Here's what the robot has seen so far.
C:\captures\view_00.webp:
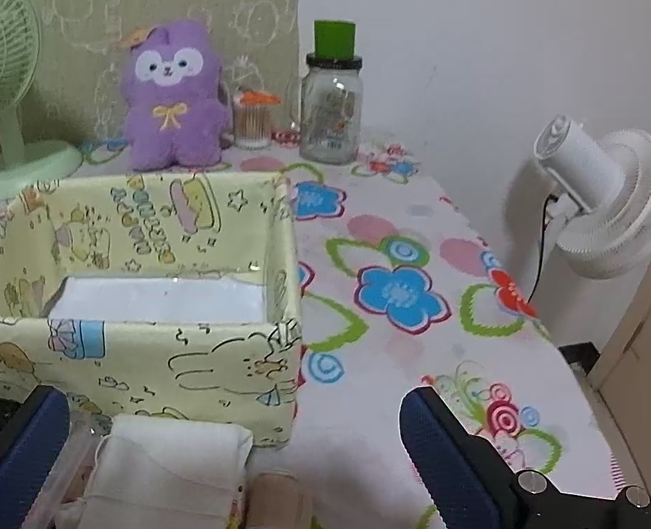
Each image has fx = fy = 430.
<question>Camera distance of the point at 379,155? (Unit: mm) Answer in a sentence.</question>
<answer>I'd say 608 millimeters.</answer>
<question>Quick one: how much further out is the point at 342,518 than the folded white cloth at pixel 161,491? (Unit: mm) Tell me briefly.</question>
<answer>About 46 millimeters further away.</answer>
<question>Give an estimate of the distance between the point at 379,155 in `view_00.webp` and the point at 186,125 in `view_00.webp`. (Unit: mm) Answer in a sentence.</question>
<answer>It comes to 275 millimeters.</answer>
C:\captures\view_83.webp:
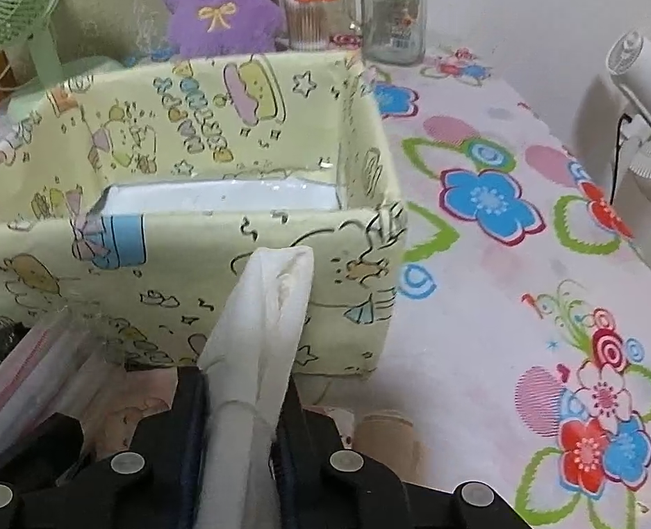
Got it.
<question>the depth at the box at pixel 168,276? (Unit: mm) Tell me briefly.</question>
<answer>Roughly 141 millimeters.</answer>
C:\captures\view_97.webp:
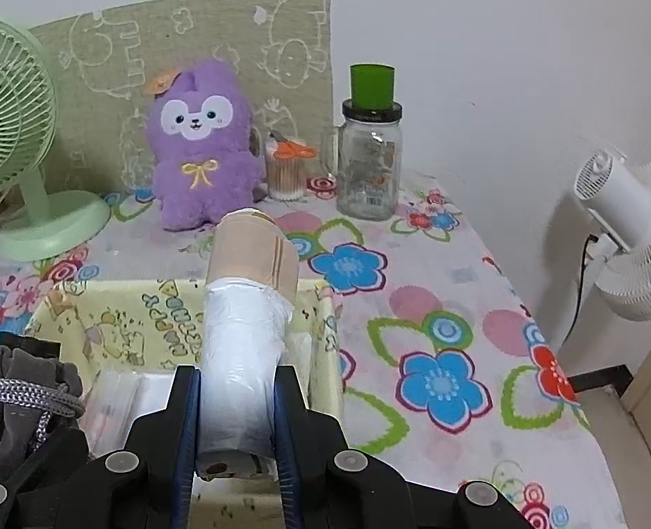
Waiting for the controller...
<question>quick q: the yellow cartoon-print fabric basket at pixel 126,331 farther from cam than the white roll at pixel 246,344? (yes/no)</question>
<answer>yes</answer>
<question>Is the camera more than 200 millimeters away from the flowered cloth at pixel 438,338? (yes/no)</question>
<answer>yes</answer>
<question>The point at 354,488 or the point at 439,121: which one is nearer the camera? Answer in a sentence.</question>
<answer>The point at 354,488 is the nearer one.</answer>
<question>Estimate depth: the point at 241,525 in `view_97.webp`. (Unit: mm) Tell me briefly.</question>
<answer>160 millimeters or so.</answer>
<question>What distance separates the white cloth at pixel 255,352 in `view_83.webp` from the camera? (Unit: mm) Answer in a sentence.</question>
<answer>It's 92 millimeters away.</answer>
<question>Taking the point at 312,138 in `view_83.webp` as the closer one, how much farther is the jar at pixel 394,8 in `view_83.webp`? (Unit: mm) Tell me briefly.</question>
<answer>Close to 163 millimeters.</answer>
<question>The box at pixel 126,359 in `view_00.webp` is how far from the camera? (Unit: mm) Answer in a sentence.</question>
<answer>That's 168 millimeters.</answer>
